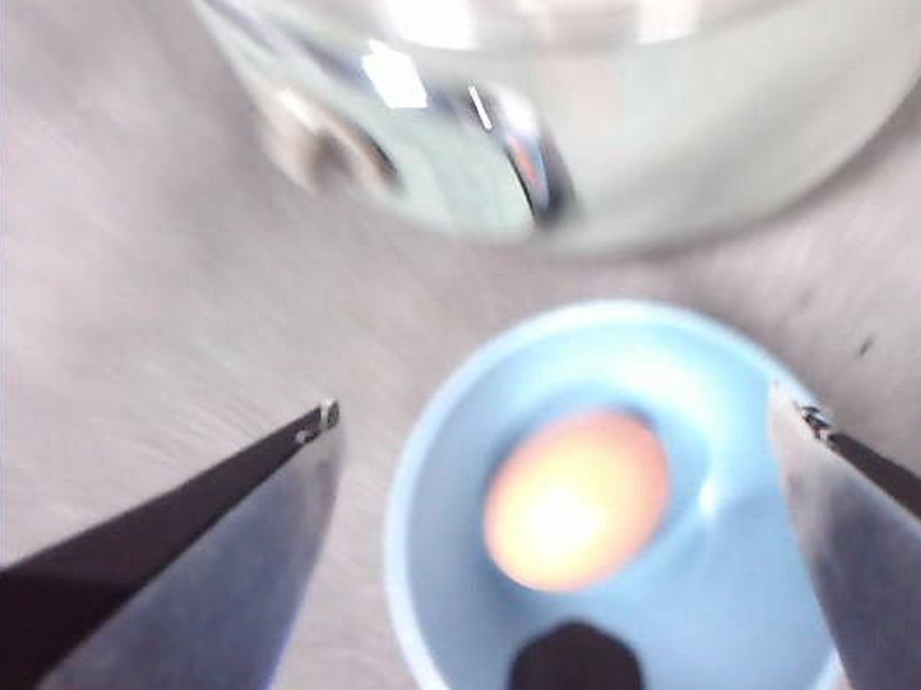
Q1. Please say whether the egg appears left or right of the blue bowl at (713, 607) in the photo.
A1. left

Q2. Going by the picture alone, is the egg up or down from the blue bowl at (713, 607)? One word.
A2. up

